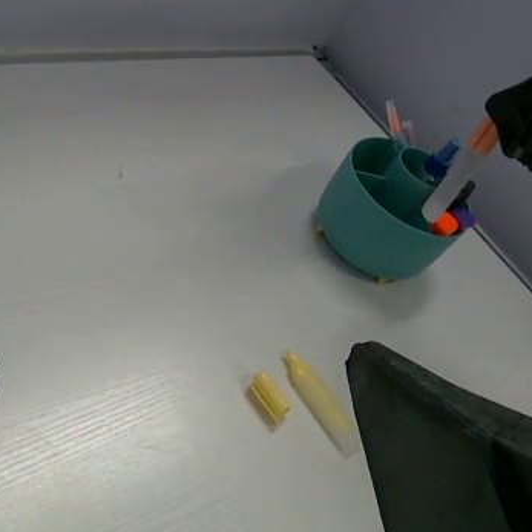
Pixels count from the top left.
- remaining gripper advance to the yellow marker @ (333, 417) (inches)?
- About 6.3 inches along the axis.
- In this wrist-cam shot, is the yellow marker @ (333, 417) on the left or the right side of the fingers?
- Right!
